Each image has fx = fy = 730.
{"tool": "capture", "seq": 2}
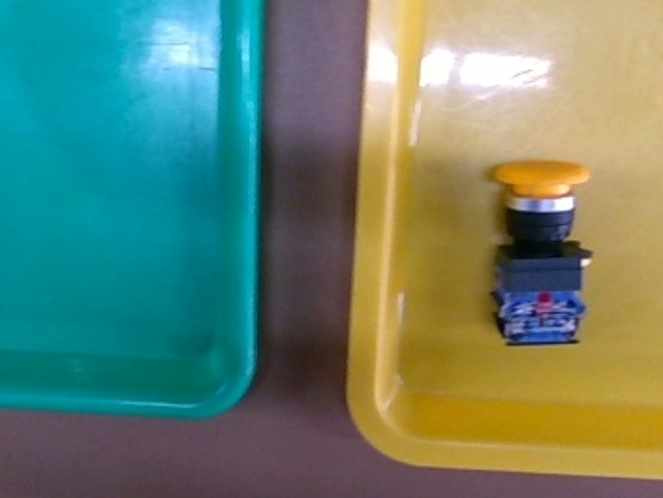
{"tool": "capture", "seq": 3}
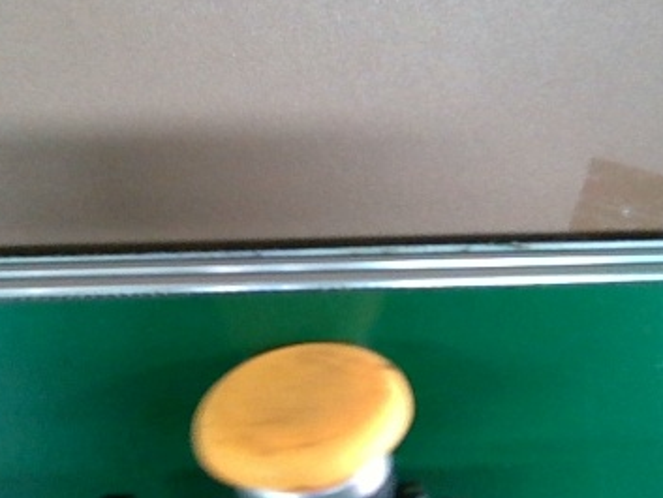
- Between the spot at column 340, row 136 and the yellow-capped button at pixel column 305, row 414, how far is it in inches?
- 3.9 in
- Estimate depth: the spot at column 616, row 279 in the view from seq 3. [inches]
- 6.2 in
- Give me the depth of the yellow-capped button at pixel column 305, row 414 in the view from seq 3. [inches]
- 5.4 in
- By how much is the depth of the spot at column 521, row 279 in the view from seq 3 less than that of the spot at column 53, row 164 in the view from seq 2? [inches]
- 7.1 in
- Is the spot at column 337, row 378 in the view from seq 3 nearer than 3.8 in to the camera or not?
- no
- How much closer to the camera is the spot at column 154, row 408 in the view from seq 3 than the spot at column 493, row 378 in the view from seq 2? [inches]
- 7.5 in
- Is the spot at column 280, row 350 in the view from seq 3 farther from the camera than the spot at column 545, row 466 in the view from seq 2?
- no
